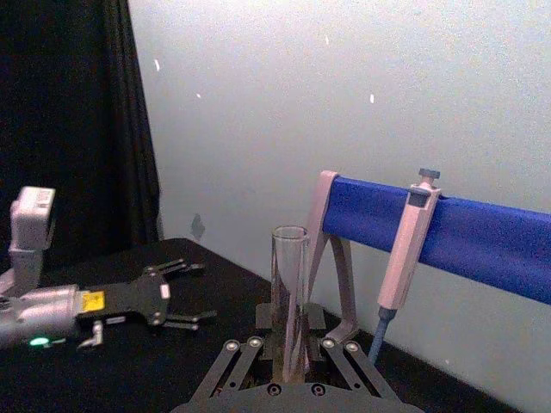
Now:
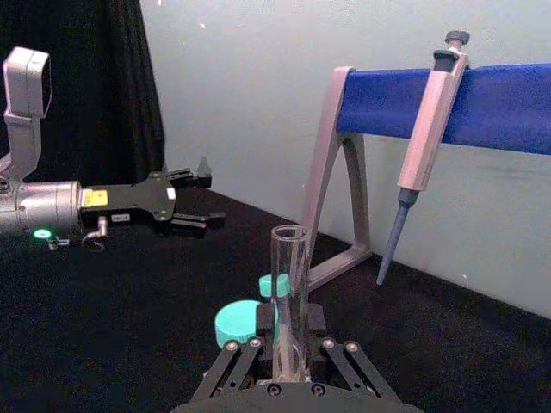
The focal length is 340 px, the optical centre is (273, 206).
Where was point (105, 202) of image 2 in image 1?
[101, 306]
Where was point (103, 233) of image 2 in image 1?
[99, 340]
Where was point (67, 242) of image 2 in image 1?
[63, 340]
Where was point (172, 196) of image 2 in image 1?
[166, 294]
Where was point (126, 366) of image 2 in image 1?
out of view
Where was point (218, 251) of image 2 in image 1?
[210, 326]
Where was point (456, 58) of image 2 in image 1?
[428, 195]
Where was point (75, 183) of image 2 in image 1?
[73, 287]
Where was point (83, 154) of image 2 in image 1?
[80, 208]
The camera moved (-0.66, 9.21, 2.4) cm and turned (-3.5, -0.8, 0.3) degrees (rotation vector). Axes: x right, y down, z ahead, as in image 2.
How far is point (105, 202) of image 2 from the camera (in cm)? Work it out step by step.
Match in image 1: (101, 306)
Lens distortion: small
Without the rotation = (101, 306) rotated by (3.5, 0.8, -0.3) degrees = (110, 284)
Shift in y = 284 - 202 = 82 px
Pixels from centre = 284 - 206 = 78 px
Depth = (focal length * move down - pixels from centre * move ahead) / shift = (340 * 9.21 - 78 * 2.4) / 82 = (3131.4 - 187.2) / 82 = 2944.2 / 82 = 35.9 cm
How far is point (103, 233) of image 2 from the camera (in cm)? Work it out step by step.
Match in image 1: (99, 340)
Lens distortion: small
Without the rotation = (99, 340) rotated by (3.5, 0.8, -0.3) degrees = (109, 317)
Shift in y = 317 - 233 = 84 px
Pixels from centre = 317 - 206 = 111 px
Depth = (focal length * move down - pixels from centre * move ahead) / shift = (340 * 9.21 - 111 * 2.4) / 84 = (3131.4 - 266.4) / 84 = 2865 / 84 = 34.1 cm
